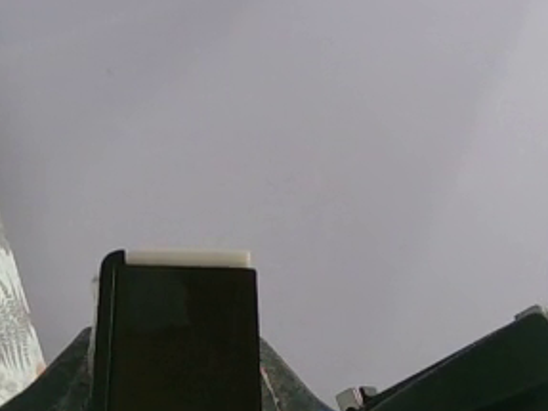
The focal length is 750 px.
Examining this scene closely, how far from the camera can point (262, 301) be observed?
822 mm

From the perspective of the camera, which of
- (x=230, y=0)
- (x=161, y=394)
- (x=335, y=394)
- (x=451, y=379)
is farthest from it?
(x=230, y=0)

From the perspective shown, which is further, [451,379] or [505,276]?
[505,276]

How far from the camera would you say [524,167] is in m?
0.846

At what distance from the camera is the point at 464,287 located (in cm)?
82.8

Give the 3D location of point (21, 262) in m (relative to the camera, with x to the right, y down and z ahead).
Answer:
(-0.285, 0.064, 0.819)

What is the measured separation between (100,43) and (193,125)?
145mm

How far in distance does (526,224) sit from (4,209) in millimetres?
574

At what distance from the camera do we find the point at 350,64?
856 millimetres

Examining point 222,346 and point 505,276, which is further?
point 505,276

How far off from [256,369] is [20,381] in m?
0.629

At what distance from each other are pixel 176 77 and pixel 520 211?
1.320 ft

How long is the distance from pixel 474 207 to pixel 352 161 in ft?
0.457

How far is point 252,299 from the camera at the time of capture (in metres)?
0.105

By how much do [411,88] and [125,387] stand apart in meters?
0.791

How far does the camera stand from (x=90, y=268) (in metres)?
0.822

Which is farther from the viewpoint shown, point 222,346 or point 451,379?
point 451,379

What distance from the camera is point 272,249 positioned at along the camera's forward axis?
32.65 inches

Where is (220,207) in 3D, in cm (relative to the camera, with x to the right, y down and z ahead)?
(-6.1, 0.3, 83.4)

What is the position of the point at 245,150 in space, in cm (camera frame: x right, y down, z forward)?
(-3.4, -6.0, 84.2)

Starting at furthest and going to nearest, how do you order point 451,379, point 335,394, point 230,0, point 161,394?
point 230,0
point 335,394
point 451,379
point 161,394

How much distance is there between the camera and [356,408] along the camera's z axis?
281 mm

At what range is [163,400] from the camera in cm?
9.6
